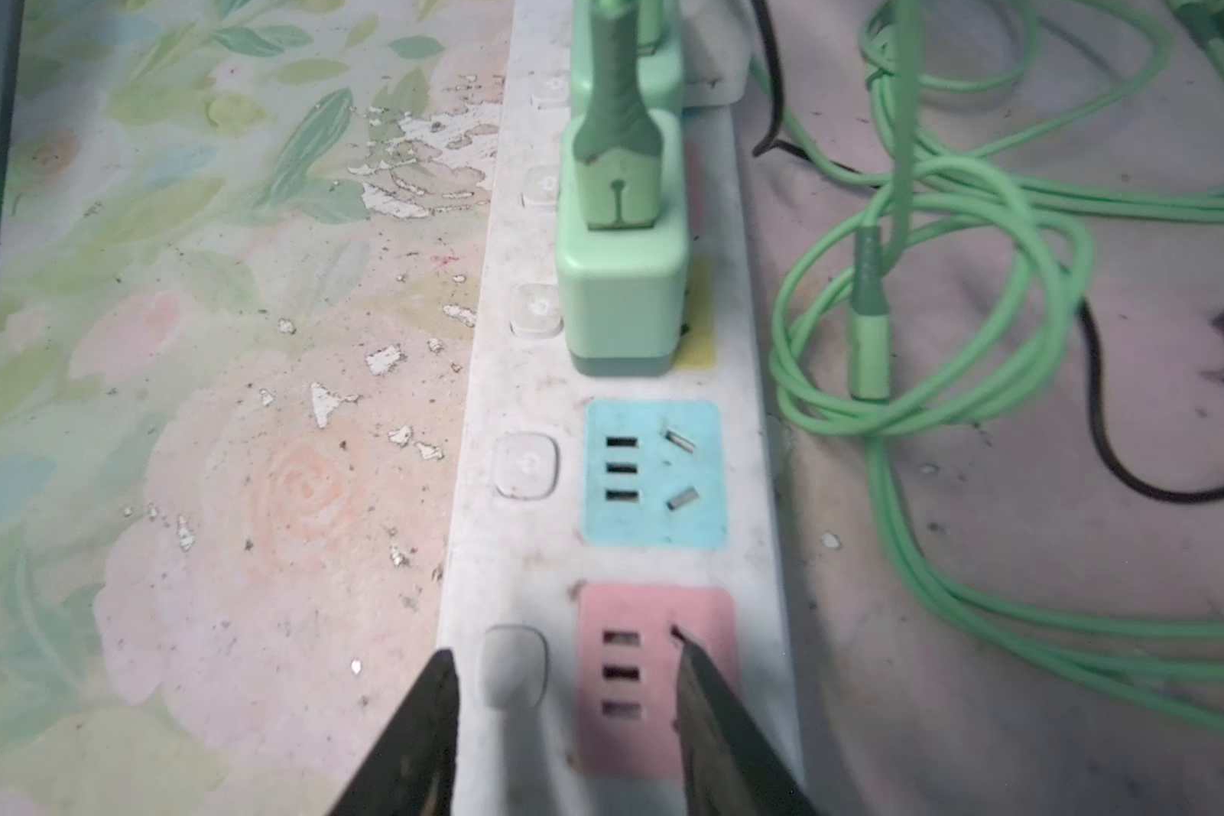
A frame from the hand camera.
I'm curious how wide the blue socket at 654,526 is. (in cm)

I'd estimate 3.3 cm.

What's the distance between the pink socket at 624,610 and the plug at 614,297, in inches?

Looks like 2.5 in.

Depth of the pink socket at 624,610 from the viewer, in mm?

That's 115 mm.

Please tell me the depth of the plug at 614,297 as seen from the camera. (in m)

0.104 m.

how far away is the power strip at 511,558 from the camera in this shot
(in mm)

I'd estimate 121 mm.

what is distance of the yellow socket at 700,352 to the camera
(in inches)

About 5.4 in.

